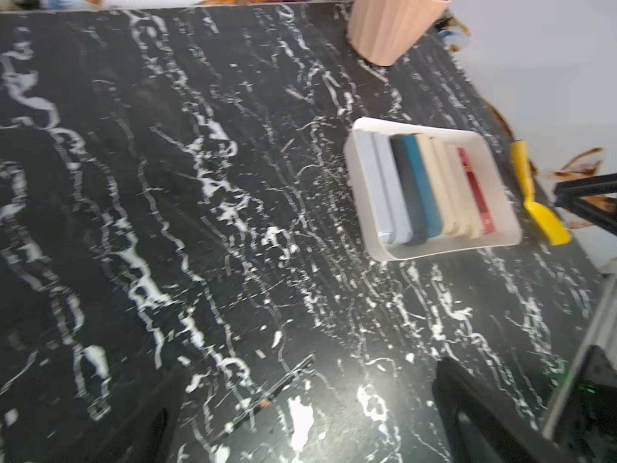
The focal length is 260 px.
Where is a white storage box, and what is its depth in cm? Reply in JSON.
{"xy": [506, 235], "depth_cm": 40.0}
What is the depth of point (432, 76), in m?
0.523
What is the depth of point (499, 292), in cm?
40.2
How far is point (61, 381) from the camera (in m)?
0.197
